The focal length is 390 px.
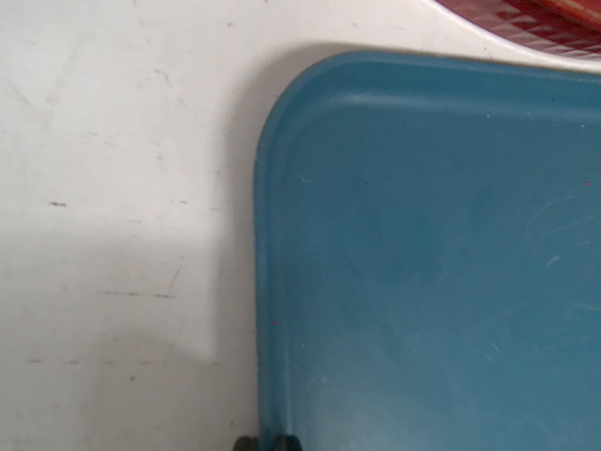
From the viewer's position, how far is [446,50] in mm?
131

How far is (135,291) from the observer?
93 millimetres

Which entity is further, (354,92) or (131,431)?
(354,92)

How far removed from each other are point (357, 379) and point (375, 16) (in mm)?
100

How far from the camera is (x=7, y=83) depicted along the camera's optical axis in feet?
0.29

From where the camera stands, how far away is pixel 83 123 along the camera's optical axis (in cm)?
9.3

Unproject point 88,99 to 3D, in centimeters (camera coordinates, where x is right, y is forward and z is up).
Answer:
(-5.3, 9.4, 2.9)

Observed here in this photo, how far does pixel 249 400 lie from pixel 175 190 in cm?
5.4

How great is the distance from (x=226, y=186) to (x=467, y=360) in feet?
0.26

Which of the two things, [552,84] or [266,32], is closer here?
[266,32]

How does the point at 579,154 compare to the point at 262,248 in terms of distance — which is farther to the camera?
the point at 579,154

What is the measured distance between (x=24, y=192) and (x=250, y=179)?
5.4cm

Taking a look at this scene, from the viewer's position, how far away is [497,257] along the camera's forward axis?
0.395ft

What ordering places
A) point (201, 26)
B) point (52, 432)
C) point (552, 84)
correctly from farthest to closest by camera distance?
1. point (552, 84)
2. point (201, 26)
3. point (52, 432)

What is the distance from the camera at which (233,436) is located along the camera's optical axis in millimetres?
97

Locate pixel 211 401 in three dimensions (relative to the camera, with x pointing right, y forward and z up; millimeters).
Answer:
(-22, 96, -41)

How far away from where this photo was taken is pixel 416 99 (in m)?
0.12

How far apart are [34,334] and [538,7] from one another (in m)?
0.16

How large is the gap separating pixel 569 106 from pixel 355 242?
90 mm

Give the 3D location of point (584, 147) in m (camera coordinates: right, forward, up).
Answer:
(0.094, 0.138, 0.024)

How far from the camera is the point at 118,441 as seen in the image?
88 mm

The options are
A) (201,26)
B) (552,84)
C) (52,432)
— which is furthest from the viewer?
(552,84)

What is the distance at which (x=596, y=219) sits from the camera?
134 millimetres
